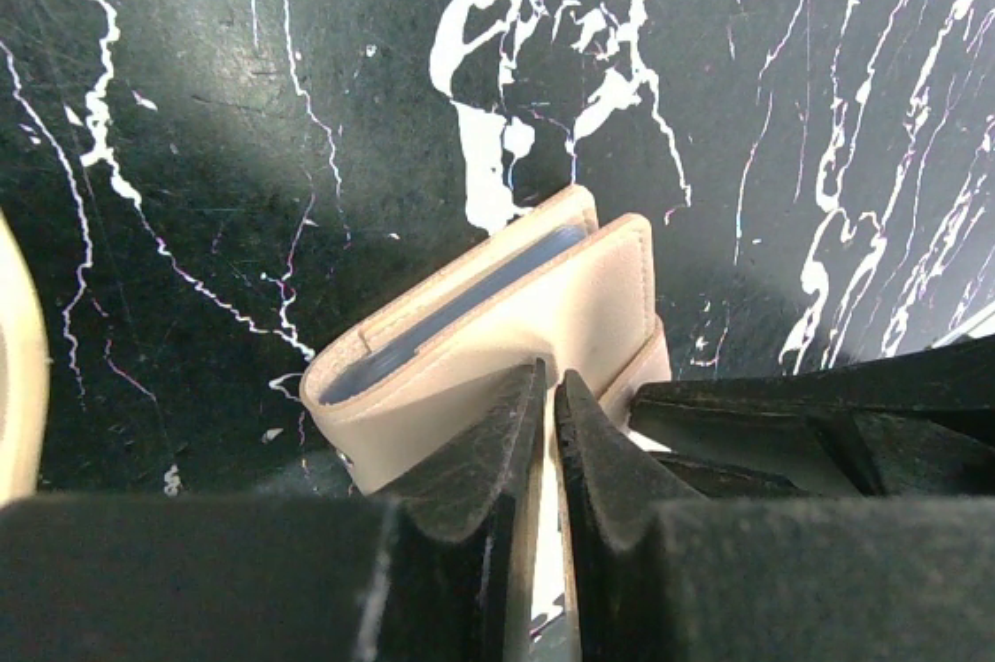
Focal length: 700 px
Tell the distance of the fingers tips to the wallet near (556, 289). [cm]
2.3 cm.
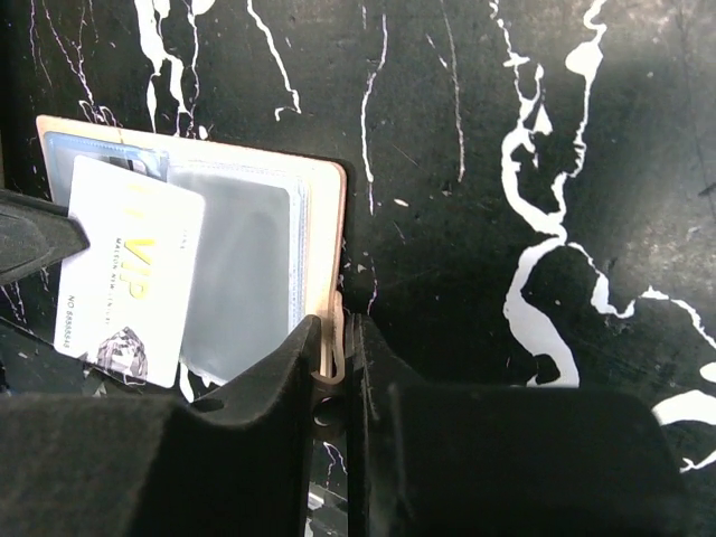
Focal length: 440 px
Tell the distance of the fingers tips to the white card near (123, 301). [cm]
9.0 cm.
